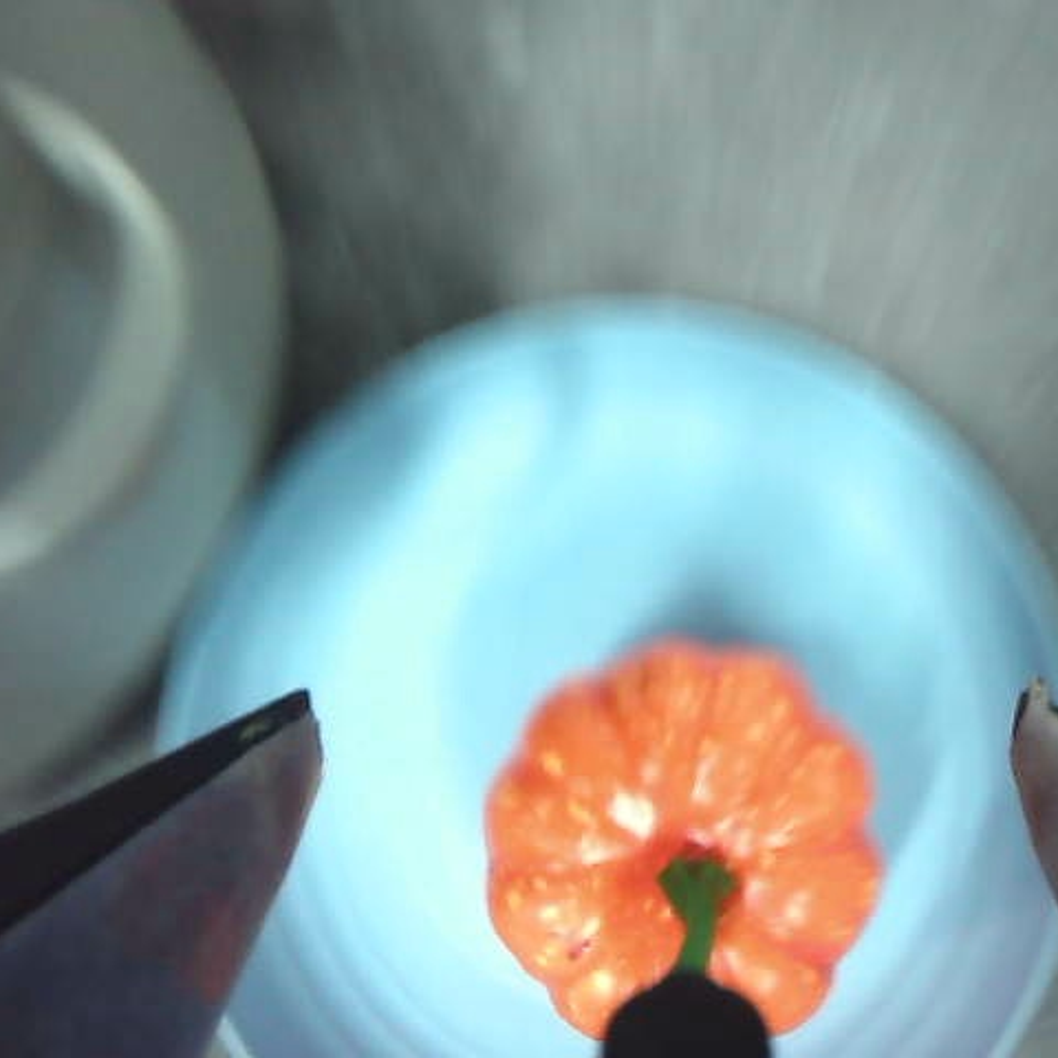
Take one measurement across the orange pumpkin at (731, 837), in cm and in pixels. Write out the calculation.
Actual size ≈ 7.1 cm
Opposite edges: (489, 843), (865, 834)
Apparent size = √((865 − 489)² + (843 − 834)²) = 376 px
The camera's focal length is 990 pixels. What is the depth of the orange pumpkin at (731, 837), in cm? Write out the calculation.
Distance from the camera = focal length × actual size / apparent size = 990 × 7.1 / 376 = 18.7 cm
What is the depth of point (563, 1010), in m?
0.184
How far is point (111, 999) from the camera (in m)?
0.089
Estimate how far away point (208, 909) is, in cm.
10.3
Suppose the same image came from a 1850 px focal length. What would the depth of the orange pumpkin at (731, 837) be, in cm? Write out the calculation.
Distance from the camera = focal length × actual size / apparent size = 1850 × 7.1 / 376 = 34.9 cm
